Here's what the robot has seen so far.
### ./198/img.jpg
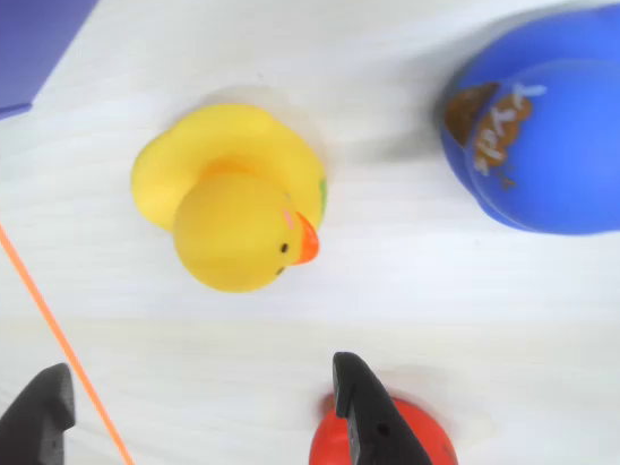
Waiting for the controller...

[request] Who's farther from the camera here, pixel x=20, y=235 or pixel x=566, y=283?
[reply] Pixel x=20, y=235.
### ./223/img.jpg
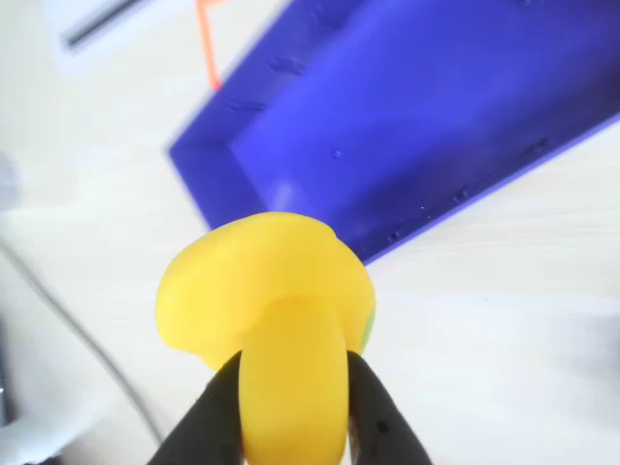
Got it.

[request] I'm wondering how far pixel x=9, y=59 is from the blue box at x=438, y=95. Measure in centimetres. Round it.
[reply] 43 centimetres.
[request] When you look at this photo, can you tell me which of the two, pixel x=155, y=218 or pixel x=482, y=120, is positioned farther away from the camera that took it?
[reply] Pixel x=155, y=218.
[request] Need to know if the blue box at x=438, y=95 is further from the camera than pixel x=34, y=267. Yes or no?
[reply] No.
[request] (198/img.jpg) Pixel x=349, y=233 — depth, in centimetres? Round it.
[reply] 15 centimetres.
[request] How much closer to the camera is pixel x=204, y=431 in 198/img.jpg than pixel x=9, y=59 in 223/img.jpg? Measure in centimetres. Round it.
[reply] 18 centimetres.
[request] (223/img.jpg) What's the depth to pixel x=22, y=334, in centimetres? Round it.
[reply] 41 centimetres.
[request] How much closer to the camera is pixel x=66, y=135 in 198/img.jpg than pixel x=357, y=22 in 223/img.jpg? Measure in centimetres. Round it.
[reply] 4 centimetres.
